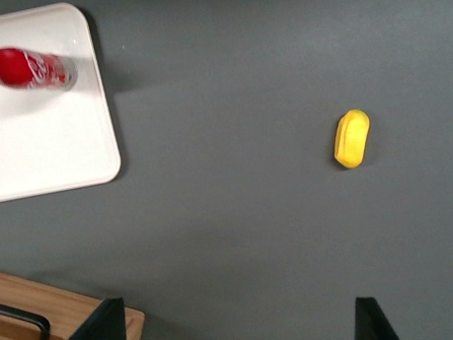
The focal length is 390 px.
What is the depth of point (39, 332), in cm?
52.8
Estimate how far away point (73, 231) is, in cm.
63.3
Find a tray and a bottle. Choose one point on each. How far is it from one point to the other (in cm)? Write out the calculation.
Tray: pixel (6, 144), depth ≈ 61.0 cm
Bottle: pixel (15, 68), depth ≈ 46.1 cm
Offset in the image plane ≈ 13.5 cm
Depth offset = 61.0 - 46.1 = 14.9 cm
Straight-line distance = √(offset in the image plane² + depth offset²) = √(13.5² + 14.9²) = 20.1 cm
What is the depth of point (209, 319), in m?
0.653
